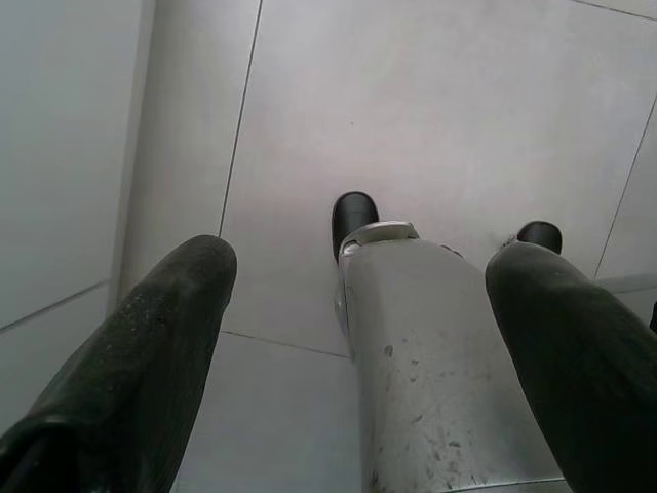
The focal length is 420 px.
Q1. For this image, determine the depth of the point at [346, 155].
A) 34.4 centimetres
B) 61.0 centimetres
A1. B) 61.0 centimetres

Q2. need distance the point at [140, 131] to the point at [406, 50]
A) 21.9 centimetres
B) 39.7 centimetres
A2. B) 39.7 centimetres

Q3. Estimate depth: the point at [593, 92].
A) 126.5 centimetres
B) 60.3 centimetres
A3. B) 60.3 centimetres

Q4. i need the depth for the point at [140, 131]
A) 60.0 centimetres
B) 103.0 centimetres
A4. A) 60.0 centimetres

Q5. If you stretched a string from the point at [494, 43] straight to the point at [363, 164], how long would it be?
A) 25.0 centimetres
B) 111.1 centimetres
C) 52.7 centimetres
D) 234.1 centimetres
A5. A) 25.0 centimetres

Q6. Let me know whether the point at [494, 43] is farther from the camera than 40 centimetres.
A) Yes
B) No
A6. A) Yes

